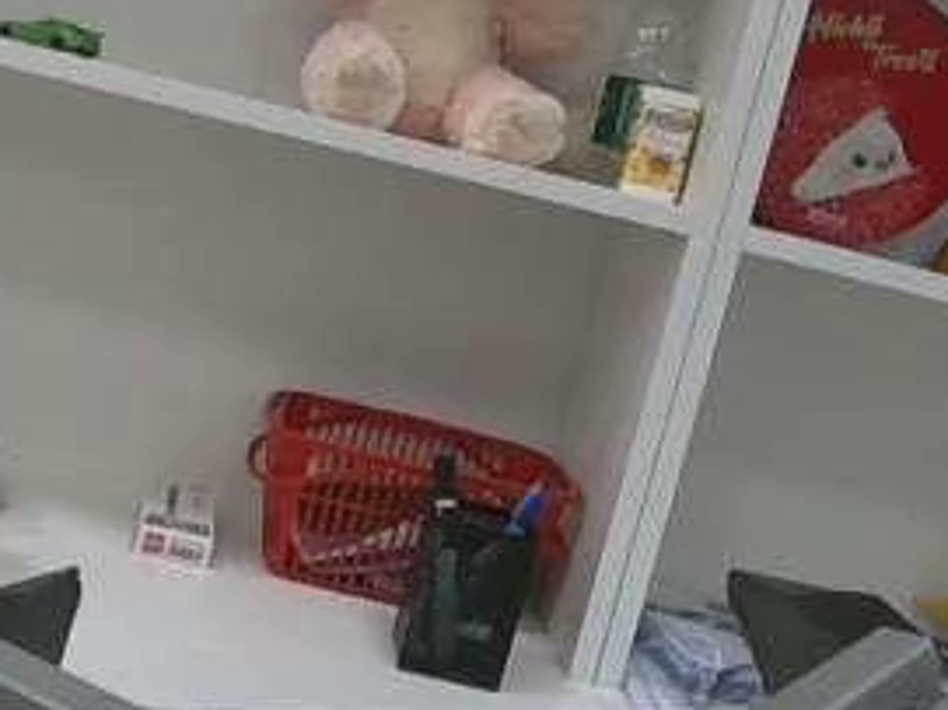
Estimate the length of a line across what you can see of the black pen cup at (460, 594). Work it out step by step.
Actual size ≈ 7.5 cm
Endpoints: (412, 579), (519, 613)
Size in pixels = √((519 - 412)² + (613 - 579)²) = 112 px
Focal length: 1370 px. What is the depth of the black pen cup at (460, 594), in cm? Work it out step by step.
Distance = focal length × actual size / size in pixels = 1370 × 7.5 / 112 = 91.7 cm
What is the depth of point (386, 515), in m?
1.03
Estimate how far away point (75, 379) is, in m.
1.19
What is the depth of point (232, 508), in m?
1.19
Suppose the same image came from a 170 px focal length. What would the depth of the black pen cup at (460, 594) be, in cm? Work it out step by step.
Distance = focal length × actual size / size in pixels = 170 × 7.5 / 112 = 11.4 cm
